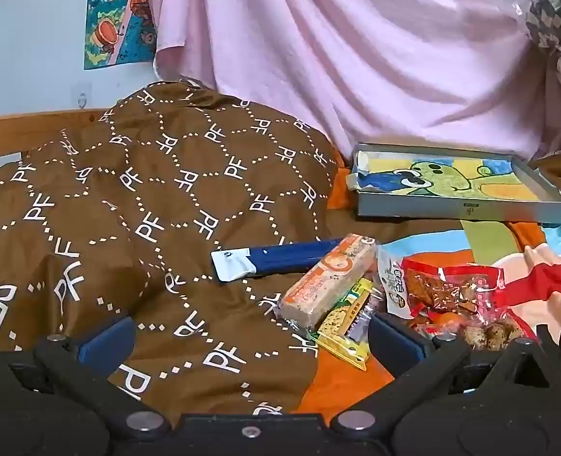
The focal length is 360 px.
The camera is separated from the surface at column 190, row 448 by 5 centimeters.
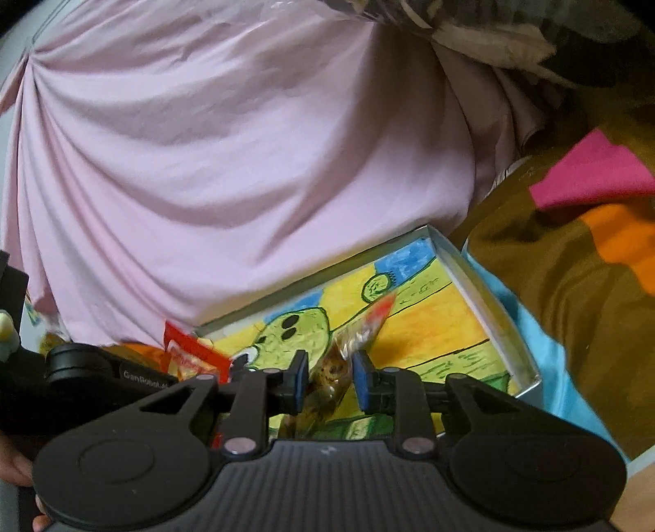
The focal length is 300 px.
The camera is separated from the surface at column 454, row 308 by 23 centimeters.
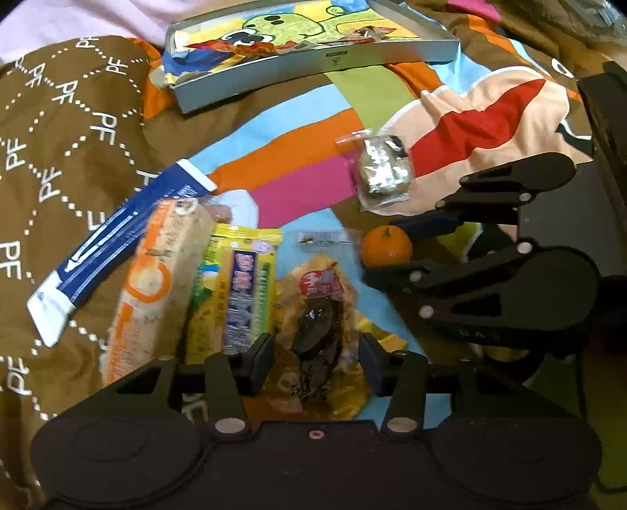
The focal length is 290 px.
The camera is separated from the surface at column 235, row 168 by 23 centimeters.
